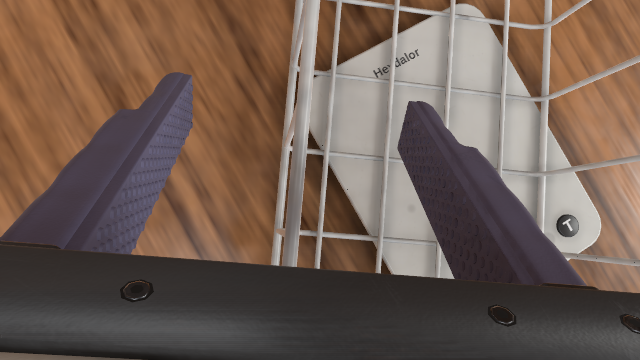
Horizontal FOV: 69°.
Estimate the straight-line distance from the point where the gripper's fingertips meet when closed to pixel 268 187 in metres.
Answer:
0.16

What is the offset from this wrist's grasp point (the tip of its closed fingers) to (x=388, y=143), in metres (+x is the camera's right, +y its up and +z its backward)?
(0.060, -0.002, -0.141)

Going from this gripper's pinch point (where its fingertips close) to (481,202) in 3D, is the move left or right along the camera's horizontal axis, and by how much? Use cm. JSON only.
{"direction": "right", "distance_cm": 5.5}

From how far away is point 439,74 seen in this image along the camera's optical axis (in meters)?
0.36

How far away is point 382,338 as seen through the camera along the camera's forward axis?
0.07 meters

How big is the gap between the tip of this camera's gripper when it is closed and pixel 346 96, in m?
0.15

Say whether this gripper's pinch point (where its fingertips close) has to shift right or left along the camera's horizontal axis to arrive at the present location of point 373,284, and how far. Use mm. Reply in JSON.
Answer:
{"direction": "right", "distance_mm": 18}

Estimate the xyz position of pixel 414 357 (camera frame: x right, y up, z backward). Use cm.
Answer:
(1.4, -2.6, -6.7)

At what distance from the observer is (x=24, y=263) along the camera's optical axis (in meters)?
0.07

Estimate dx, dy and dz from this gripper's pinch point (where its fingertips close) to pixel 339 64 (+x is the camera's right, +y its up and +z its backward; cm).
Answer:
(2.4, 6.3, -16.6)

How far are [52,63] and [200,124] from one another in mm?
116

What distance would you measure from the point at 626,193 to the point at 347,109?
25.1 centimetres

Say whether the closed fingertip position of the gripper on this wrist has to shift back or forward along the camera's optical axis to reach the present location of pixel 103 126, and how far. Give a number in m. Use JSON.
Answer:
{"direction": "back", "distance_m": 0.065}

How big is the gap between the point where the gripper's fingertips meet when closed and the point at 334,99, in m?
0.15

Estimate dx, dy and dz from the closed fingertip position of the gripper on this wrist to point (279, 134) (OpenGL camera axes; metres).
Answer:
(-0.023, 0.006, -0.155)

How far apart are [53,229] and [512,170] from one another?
33.7cm

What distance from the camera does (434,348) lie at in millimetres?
69

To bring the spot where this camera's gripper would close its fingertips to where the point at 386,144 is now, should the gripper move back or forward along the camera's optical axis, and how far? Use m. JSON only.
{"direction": "forward", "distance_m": 0.141}

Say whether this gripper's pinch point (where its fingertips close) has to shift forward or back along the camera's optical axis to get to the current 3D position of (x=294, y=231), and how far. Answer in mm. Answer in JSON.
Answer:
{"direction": "back", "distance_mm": 24}

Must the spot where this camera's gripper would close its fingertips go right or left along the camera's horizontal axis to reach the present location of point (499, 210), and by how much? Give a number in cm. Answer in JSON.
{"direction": "right", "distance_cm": 5.8}
